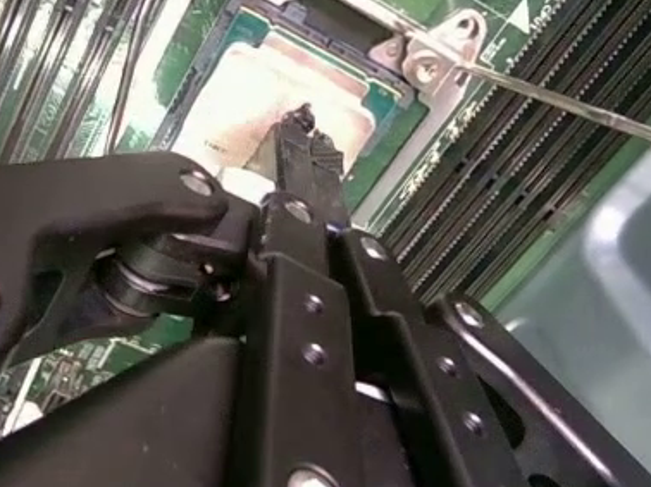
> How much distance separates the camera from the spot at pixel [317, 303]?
9.7 cm.
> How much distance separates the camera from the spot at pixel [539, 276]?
20.9 cm.
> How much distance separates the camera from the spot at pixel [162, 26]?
15.6 cm.
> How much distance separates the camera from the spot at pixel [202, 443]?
7.2 cm.
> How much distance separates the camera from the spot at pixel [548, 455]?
10.9 cm.
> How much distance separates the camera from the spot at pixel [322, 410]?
7.7 cm.
